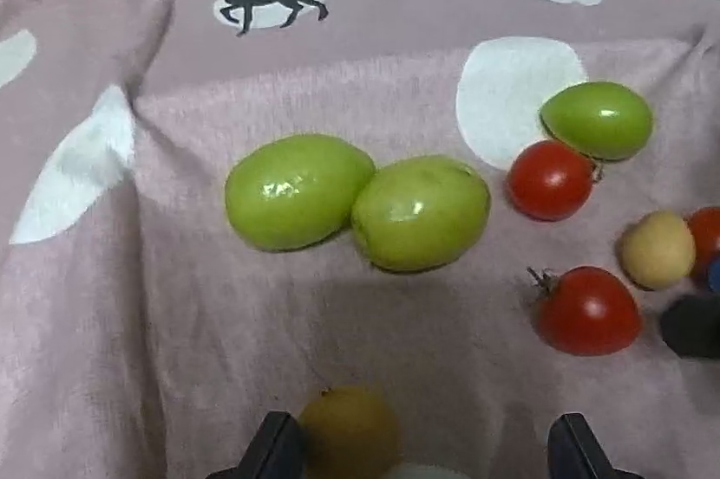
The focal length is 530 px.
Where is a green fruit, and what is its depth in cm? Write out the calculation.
Location: (289, 197)
Edges: (230, 224), (367, 155)
Size in the image = √((367 − 230)² + (224 − 155)²) = 153 px
Actual size ≈ 4.9 cm
Distance from the camera = focal length × actual size / size in the image = 530 × 4.9 / 153 = 17.0 cm
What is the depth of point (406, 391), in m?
0.15
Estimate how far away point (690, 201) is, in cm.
20.6
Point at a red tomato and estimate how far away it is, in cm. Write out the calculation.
Location: (549, 180)
Edges: (515, 162), (585, 202)
Size in the image = √((585 − 515)² + (202 − 162)²) = 81 px
Actual size ≈ 2.9 cm
Distance from the camera = focal length × actual size / size in the image = 530 × 2.9 / 81 = 19.0 cm
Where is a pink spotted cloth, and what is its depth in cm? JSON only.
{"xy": [29, 329], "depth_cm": 12.4}
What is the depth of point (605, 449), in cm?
14.6
